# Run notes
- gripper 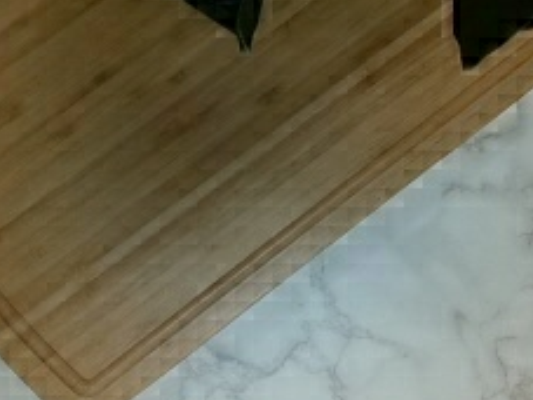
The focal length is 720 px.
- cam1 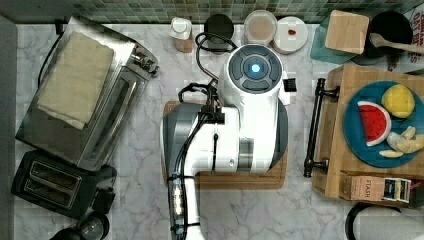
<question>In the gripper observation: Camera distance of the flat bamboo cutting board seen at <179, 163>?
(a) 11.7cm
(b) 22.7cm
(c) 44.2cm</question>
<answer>(c)</answer>
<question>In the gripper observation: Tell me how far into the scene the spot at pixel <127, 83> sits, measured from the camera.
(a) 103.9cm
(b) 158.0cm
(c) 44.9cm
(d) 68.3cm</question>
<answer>(c)</answer>
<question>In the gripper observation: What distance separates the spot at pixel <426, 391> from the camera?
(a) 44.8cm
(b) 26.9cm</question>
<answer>(a)</answer>
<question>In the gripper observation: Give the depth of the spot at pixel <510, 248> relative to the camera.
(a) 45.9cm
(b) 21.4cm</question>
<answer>(a)</answer>
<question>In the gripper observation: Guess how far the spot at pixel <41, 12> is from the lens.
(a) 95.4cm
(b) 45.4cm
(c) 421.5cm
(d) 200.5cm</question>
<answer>(b)</answer>
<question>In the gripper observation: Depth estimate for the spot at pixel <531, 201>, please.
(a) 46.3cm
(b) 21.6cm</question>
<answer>(a)</answer>
